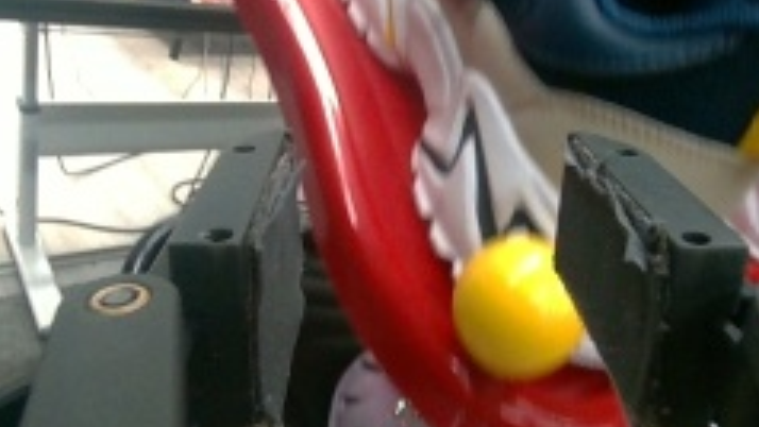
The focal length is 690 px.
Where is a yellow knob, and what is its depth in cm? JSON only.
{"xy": [515, 307], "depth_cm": 15.5}
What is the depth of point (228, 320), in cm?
8.0
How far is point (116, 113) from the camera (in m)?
1.732
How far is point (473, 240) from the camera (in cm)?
18.9
